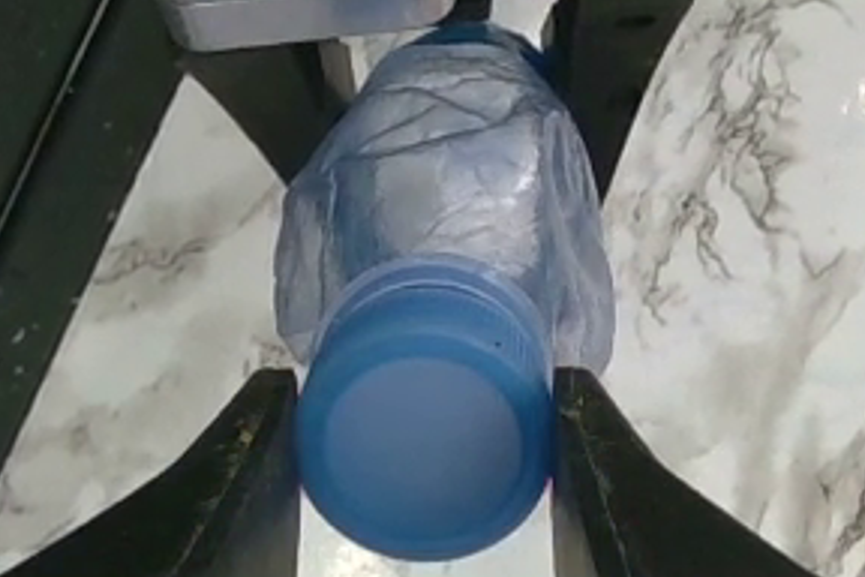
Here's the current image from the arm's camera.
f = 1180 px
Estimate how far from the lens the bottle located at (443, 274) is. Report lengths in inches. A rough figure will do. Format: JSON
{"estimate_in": 6}
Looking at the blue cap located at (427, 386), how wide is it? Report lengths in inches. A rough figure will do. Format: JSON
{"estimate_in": 1}
